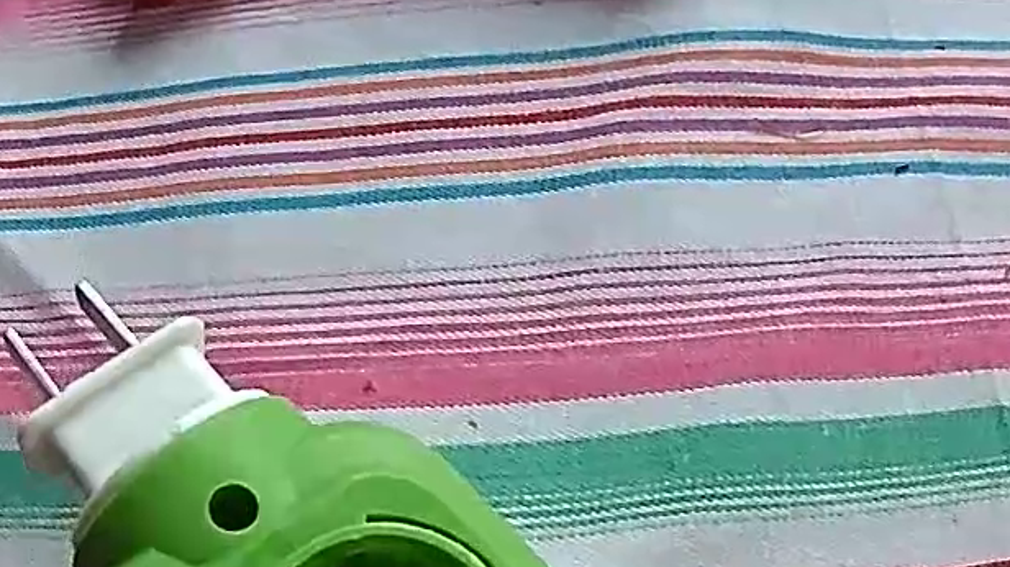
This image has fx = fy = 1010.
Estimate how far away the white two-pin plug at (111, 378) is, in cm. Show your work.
True size ~ 2.7 cm
Edges: (20, 442), (198, 318)
Size in pixels = sqrt((198 - 20)**2 + (442 - 318)**2) = 217 px
Depth = focal length * true size / size in pixels = 1010 * 2.7 / 217 = 12.6 cm
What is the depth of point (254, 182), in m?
0.179
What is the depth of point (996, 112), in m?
0.159
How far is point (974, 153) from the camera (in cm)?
15.5
